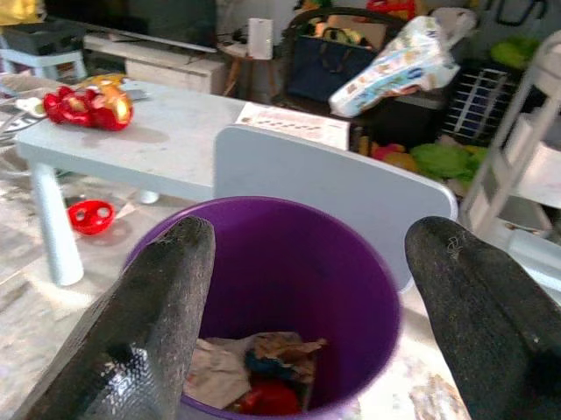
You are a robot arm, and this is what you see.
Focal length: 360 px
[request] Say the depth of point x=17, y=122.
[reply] around 55.1 inches
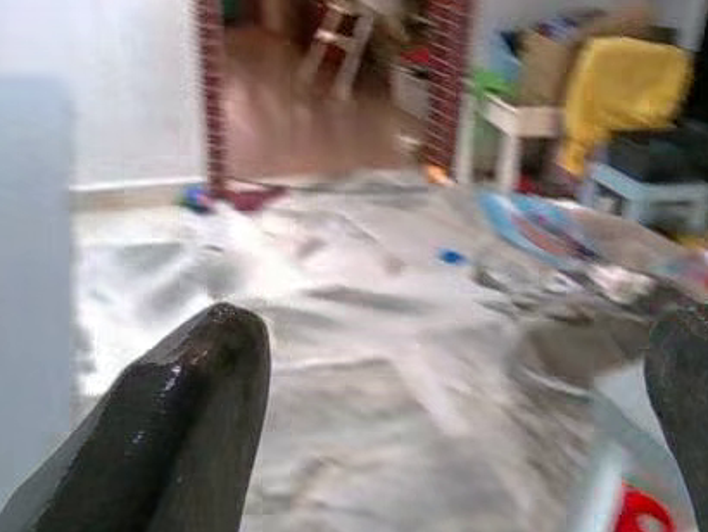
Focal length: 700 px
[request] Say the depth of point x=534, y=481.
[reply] around 48.1 inches
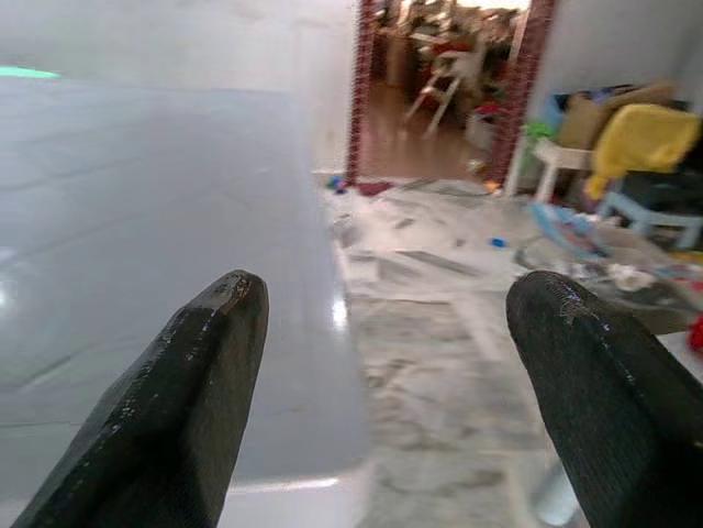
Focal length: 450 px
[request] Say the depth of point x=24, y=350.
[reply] around 8.6 inches
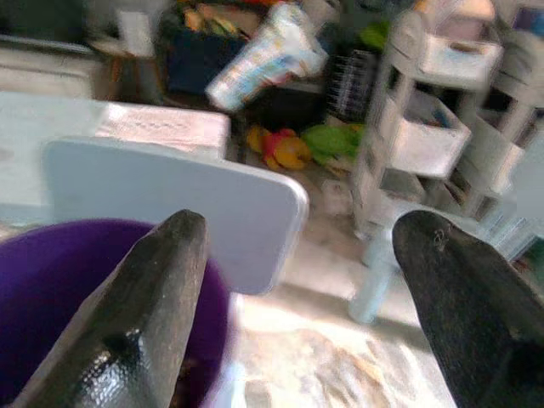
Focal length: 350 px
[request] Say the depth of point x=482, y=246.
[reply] around 2.9 inches
